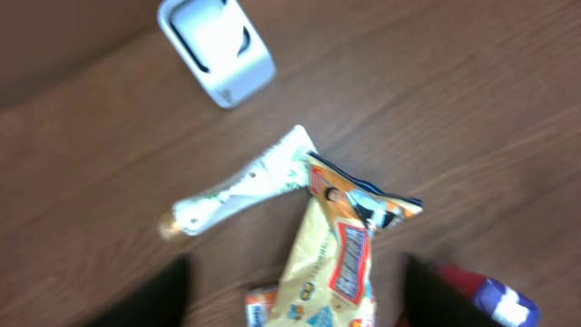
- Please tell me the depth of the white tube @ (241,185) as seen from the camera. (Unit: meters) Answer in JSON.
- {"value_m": 0.348}
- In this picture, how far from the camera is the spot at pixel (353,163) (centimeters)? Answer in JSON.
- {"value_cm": 39.0}
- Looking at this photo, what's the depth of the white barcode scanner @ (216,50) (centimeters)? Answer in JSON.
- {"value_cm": 34.5}
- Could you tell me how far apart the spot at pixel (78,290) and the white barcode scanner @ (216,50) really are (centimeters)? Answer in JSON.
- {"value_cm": 36.8}
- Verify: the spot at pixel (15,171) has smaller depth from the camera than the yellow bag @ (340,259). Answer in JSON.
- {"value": false}
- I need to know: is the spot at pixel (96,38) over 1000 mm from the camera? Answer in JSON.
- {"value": false}
